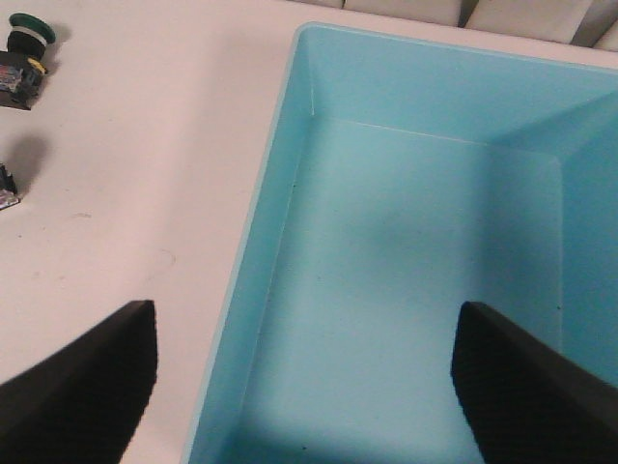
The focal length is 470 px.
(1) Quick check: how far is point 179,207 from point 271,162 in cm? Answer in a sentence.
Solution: A string stretched from point 179,207 to point 271,162 would measure 12.7 cm.
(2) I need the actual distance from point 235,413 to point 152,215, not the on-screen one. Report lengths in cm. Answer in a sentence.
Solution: Taking depth into account, point 235,413 and point 152,215 are 17.0 cm apart.
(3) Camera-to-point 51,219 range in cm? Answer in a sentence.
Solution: The depth of point 51,219 is 38.8 cm.
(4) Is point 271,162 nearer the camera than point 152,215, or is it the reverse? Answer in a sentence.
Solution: Between point 271,162 and point 152,215, the lens is nearest to point 271,162.
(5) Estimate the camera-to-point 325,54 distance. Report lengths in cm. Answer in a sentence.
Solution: Looking through the camera, point 325,54 is about 34.6 cm away.
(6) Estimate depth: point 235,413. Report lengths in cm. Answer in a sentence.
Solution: The camera sees point 235,413 at a depth of 32.4 cm.
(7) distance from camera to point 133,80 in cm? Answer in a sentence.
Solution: Seen from the camera, point 133,80 lies at a depth of 43.7 cm.
